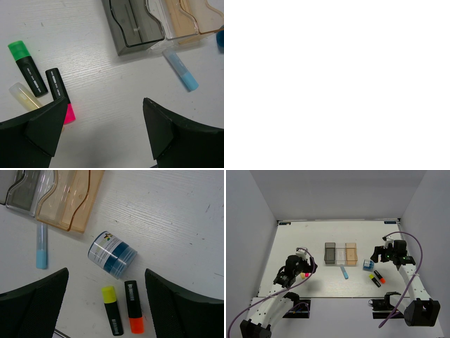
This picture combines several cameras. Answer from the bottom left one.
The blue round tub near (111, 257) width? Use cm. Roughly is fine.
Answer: 7 centimeters
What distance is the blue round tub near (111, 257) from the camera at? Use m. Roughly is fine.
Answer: 0.23 meters
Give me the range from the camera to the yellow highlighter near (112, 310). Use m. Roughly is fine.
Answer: 0.28 meters
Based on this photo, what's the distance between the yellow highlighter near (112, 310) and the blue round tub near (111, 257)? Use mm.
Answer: 122 millimeters
